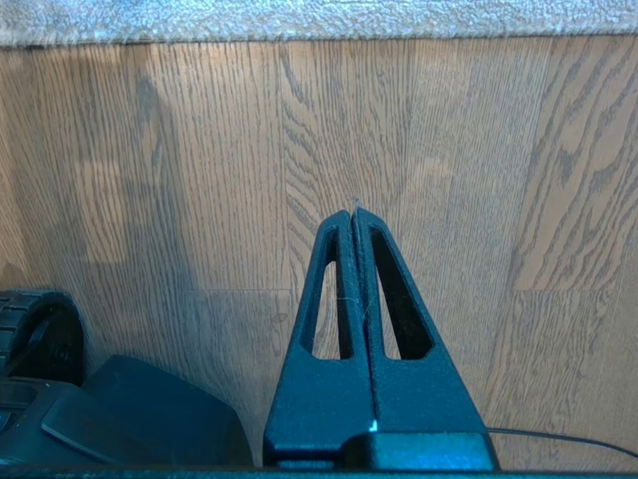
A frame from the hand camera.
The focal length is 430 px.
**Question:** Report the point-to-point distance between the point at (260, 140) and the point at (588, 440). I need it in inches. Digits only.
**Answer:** 23.1

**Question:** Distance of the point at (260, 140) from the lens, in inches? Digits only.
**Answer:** 17.1

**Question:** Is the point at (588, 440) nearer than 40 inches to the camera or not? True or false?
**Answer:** true

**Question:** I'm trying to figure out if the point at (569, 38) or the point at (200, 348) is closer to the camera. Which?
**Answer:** point at (569, 38)

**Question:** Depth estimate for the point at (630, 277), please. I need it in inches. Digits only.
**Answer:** 19.0

